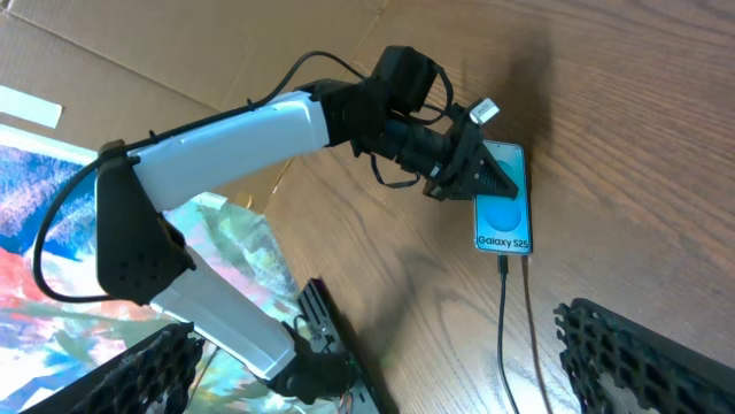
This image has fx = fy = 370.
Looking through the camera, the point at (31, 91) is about 26.7 inches away.
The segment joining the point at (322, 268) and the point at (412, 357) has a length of 11.0 inches.
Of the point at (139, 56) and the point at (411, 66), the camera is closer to the point at (411, 66).
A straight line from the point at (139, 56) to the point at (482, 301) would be 30.0 inches long.
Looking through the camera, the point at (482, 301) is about 18.7 inches away.
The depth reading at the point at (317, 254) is 30.3 inches.
